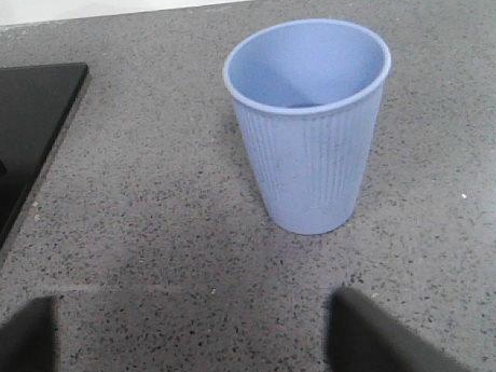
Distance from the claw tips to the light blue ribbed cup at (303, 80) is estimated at 9 inches.
